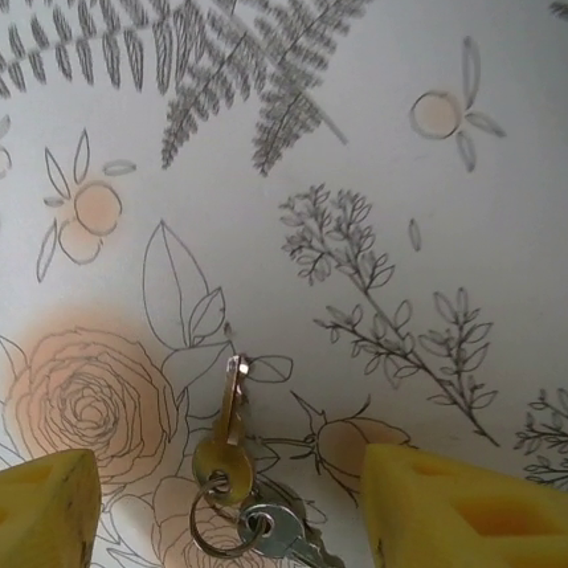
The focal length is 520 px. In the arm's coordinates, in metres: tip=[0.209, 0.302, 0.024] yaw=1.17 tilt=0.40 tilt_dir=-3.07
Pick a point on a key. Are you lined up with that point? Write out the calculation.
Key: pixel (289, 538)
Where the gripper would land: (239, 448)
Error right in the image: about 0.010 m
Error up in the image: about -0.019 m
Image right, in the arm's axes = (cos(yaw), sin(yaw)) = (cos(1.17), sin(1.17)) = (0.390, 0.921)
Image up, in the arm's axes = (-sin(yaw), cos(yaw)) = (-0.921, 0.390)
Move = error right * image right + error up * image up = 0.010 * (0.390, 0.921) + (-0.019) * (-0.921, 0.390) = (0.021, 0.002) m
New position = tip + move = (0.209, 0.302) + (0.021, 0.002) = (0.230, 0.304) m
Length of the move = sqrt(0.021^2 + 0.002^2) = 0.021 m
Lined up (within 0.02 m)? 0.021 >= 0.02, so no
